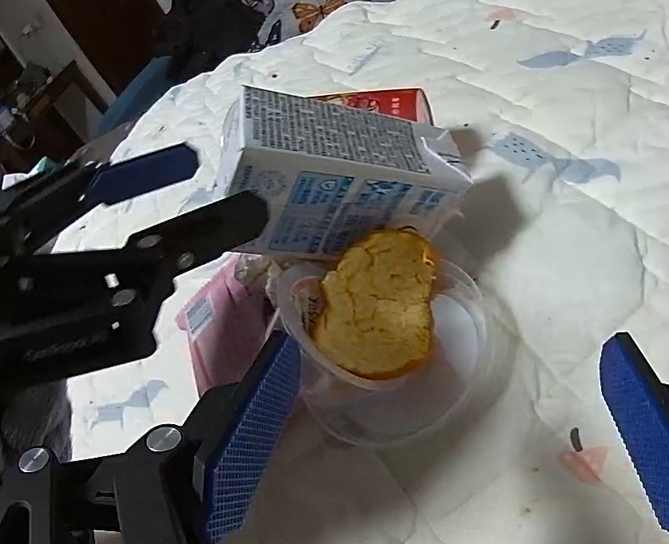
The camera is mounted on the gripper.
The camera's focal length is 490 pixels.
(1) Which has the larger distance to the camera, the carton @ x=335, y=187 or point x=117, y=297?
Solution: The carton @ x=335, y=187.
(2) Any idea how far point x=113, y=196 is from point x=659, y=118?
Solution: Approx. 28.6cm.
(3) What's the depth of point x=448, y=93 in this frame?
Solution: Approx. 33.8cm.
(4) depth of point x=113, y=196
Solution: Approx. 21.8cm.
(5) Compute the depth of point x=335, y=273 in camera coordinates.
Solution: Approx. 22.0cm.
(6) In the actual world, the carton @ x=335, y=187 is how far from point x=117, y=297?
Solution: Approx. 10.1cm.
(7) I'm wondering how far point x=335, y=273 is from point x=448, y=93.
Solution: Approx. 19.5cm.
